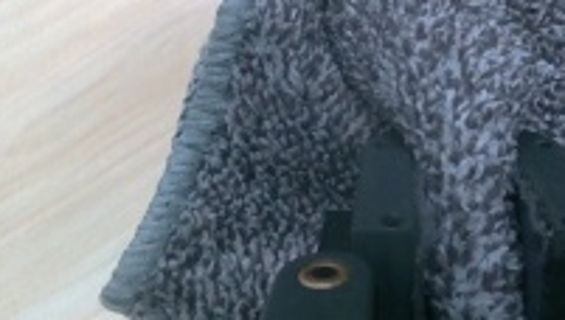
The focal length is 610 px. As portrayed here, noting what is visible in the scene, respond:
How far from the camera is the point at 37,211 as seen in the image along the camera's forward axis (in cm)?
20.5

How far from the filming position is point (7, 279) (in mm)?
198

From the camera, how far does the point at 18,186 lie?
210mm

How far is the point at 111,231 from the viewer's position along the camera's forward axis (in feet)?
0.651

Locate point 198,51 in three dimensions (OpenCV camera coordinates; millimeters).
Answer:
(-28, -38, 219)

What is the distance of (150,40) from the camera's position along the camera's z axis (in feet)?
0.736

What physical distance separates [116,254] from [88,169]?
0.030 metres

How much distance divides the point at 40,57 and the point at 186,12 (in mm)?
51

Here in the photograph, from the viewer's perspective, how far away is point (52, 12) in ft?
0.772

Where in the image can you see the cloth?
(423, 71)

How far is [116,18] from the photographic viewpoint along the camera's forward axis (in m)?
0.230

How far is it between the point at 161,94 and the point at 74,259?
59mm

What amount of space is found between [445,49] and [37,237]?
0.519 feet

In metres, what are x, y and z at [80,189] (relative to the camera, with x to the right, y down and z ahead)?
(-0.061, 0.009, 0.206)

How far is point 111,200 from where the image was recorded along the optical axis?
0.202 m
